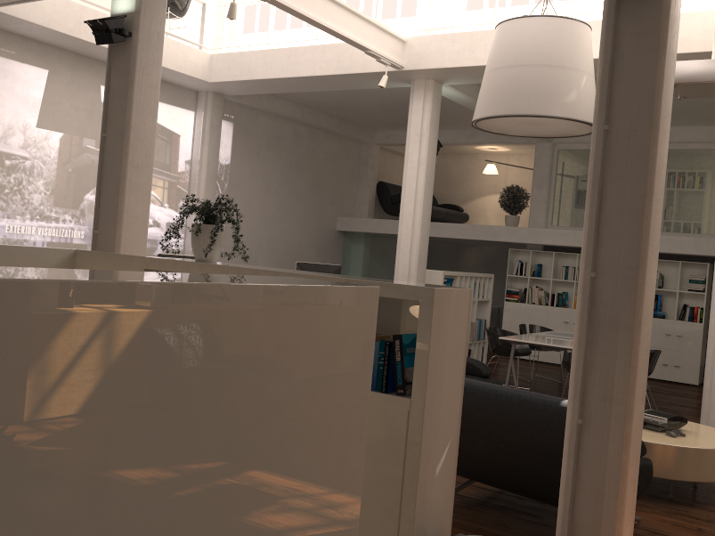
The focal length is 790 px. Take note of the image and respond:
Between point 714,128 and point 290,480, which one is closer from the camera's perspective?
point 290,480

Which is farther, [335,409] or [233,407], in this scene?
[335,409]

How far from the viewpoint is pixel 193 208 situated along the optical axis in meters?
5.78

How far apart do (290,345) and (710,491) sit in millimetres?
6458

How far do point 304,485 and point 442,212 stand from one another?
18.6m

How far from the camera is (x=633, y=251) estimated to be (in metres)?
5.06

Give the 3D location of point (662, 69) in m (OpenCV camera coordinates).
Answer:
(1.91, -1.24, 5.03)

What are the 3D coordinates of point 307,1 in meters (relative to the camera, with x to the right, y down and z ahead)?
(-0.64, -3.42, 10.06)

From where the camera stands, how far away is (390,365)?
15.1 ft

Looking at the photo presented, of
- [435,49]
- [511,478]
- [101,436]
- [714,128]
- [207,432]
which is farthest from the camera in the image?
[714,128]

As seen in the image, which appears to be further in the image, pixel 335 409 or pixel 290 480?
pixel 335 409

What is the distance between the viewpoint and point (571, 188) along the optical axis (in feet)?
59.9

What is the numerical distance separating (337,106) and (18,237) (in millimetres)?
7937

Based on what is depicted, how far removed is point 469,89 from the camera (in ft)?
46.4

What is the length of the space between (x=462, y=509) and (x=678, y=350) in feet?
36.8

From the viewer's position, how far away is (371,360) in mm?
3891

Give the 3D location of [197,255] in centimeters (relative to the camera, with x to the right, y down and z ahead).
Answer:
(-115, -9, 563)

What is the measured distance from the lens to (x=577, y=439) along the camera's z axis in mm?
5178

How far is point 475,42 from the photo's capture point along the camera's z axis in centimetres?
1171

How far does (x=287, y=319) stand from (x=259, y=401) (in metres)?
0.35

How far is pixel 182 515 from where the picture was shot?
280 centimetres

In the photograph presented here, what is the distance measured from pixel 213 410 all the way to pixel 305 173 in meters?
16.2

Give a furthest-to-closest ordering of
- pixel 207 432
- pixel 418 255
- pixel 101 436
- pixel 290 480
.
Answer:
1. pixel 418 255
2. pixel 290 480
3. pixel 207 432
4. pixel 101 436
